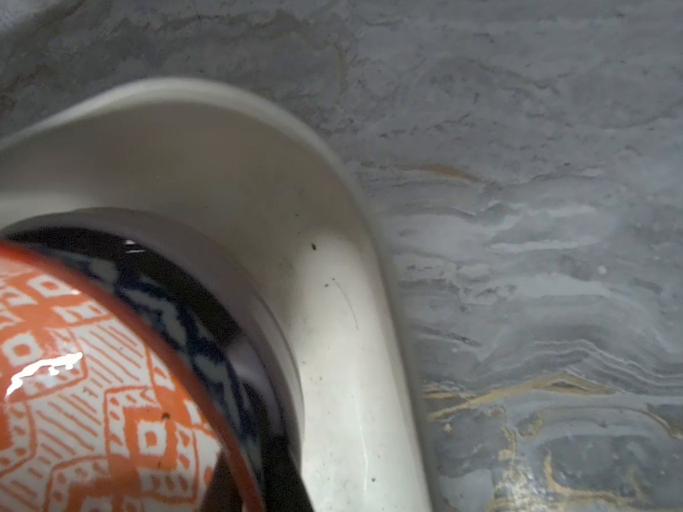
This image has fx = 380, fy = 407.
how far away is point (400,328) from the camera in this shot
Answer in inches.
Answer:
The camera is 6.2 inches from point (400,328).
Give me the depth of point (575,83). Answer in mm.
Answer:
Estimated at 143 millimetres.
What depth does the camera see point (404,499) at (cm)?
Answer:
Close to 16.3 centimetres.
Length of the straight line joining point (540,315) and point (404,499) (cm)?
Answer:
It's about 8.3 centimetres.
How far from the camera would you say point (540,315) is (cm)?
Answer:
Close to 15.4 centimetres.
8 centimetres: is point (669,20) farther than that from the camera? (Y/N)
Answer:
Y
